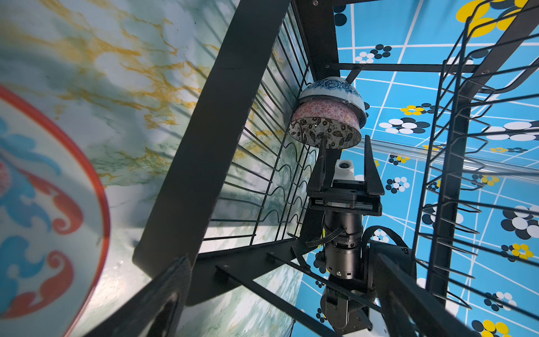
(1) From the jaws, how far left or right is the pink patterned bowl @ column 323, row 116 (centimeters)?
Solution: 6.4 centimeters to the right.
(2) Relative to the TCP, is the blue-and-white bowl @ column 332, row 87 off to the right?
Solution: Yes.
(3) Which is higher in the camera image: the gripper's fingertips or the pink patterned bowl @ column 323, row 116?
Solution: The pink patterned bowl @ column 323, row 116.
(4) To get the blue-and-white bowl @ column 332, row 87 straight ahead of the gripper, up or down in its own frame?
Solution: Up.
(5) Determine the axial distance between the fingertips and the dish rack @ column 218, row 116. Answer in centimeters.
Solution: 7.0 centimeters.
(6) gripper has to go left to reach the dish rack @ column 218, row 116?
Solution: Yes.
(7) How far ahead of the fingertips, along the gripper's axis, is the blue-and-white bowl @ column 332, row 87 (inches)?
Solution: 9.1 inches.
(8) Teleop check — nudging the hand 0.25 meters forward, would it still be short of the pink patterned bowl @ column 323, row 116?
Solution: No.
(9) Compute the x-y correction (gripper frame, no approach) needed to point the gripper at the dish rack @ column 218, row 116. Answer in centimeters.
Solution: 4.2 centimeters to the left, then 5.3 centimeters up.
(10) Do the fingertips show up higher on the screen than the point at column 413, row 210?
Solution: No.
